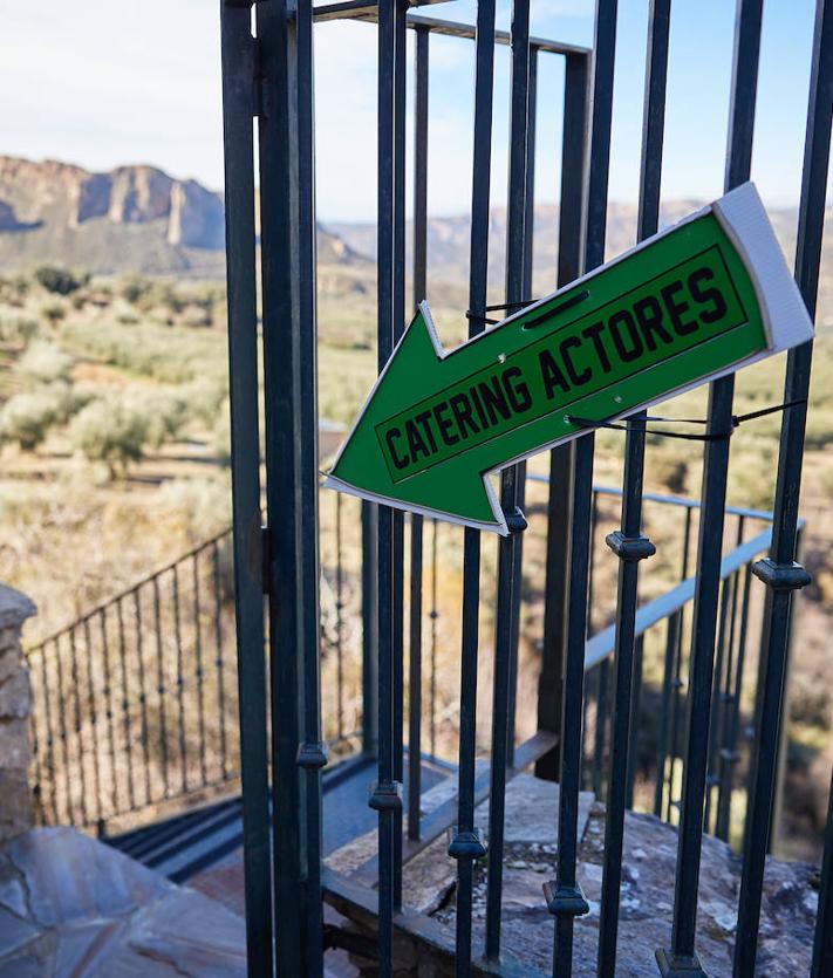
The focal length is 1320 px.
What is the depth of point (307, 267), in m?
1.448
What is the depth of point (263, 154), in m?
1.490
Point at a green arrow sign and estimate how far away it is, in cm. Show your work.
Position in the image: (572, 363)
Edges: (326, 483), (783, 258)
Span in pixels = √((783 − 326)² + (483 − 258)²) = 509 px
True span ≈ 48.8 cm
Depth = focal length × true span / span in pixels = 1320 × 48.8 / 509 = 126.6 cm
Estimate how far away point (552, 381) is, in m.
1.277
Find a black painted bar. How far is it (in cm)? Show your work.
Position in the image: (420, 519)
Edges: (414, 835), (420, 27)
Span in pixels = √((420 − 414)² + (835 − 27)²) = 808 px
True span ≈ 101.8 cm
Depth = focal length × true span / span in pixels = 1320 × 101.8 / 808 = 166.3 cm
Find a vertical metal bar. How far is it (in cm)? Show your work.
Position in the image: (245, 473)
Edges: (238, 9), (252, 972)
Span in pixels = √((252 − 238)² + (972 − 9)²) = 963 px
True span ≈ 114.1 cm
Depth = focal length × true span / span in pixels = 1320 × 114.1 / 963 = 156.4 cm
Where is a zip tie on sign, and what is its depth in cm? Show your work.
Position in the image: (683, 421)
Edges: (571, 423), (805, 402)
Span in pixels = √((805 − 571)² + (423 − 402)²) = 235 px
True span ≈ 22.5 cm
Depth = focal length × true span / span in pixels = 1320 × 22.5 / 235 = 126.4 cm
